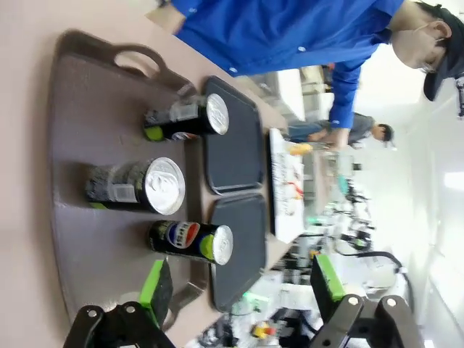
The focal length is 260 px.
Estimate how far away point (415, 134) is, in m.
3.735
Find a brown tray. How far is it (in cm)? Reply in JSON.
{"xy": [100, 99], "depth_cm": 30.4}
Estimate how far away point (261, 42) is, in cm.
56.6
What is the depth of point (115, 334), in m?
0.089
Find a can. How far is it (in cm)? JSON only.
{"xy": [204, 242], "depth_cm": 31.8}
